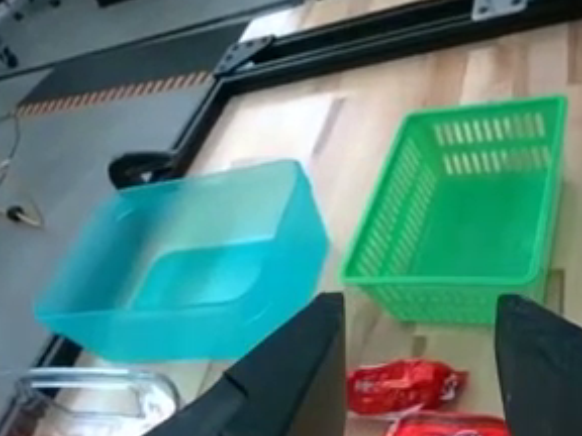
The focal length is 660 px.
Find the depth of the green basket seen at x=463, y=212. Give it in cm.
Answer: 44.8
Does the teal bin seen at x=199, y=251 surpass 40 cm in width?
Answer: No.
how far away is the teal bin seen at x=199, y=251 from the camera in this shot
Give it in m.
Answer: 0.534
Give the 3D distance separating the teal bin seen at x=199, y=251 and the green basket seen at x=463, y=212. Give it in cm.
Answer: 22.2
